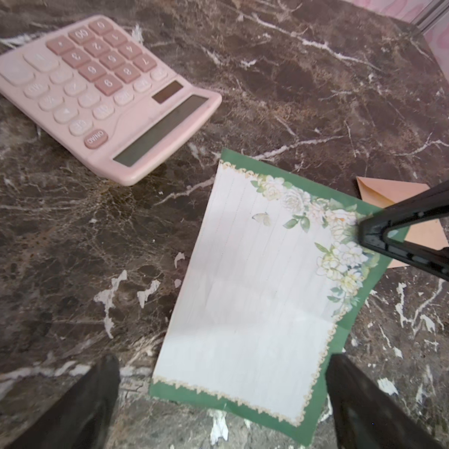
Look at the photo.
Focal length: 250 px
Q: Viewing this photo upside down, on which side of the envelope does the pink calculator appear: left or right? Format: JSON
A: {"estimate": "right"}
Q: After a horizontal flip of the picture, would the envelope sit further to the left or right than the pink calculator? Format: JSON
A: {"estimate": "left"}
